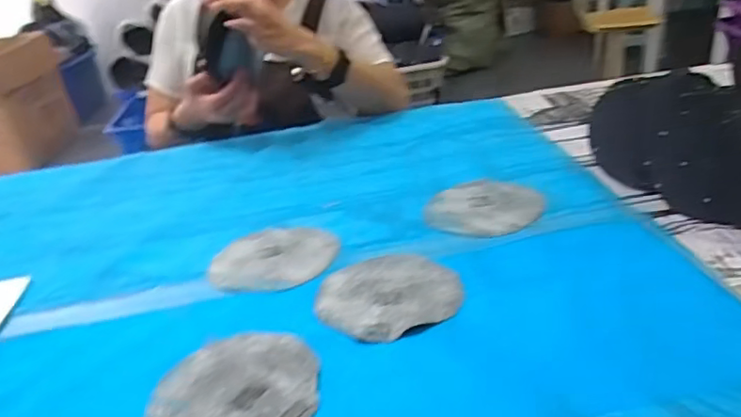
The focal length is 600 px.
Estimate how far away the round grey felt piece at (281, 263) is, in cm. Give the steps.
Endpoints: (210, 262), (337, 255)
True size ≈ 15.2 cm
Size in pixels = sqrt((337 - 210)^2 + (262 - 255)^2) = 127 px
Depth = focal length * true size / size in pixels = 600 * 15.2 / 127 = 71.8 cm
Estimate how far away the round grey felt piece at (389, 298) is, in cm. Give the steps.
Endpoints: (321, 321), (457, 274)
True size ≈ 15.0 cm
Size in pixels = sqrt((457 - 321)^2 + (321 - 274)^2) = 144 px
Depth = focal length * true size / size in pixels = 600 * 15.0 / 144 = 62.5 cm
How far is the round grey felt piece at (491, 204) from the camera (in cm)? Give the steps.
Endpoints: (423, 208), (545, 208)
True size ≈ 15.7 cm
Size in pixels = 545 - 423 = 122 px
Depth = focal length * true size / size in pixels = 600 * 15.7 / 122 = 77.2 cm
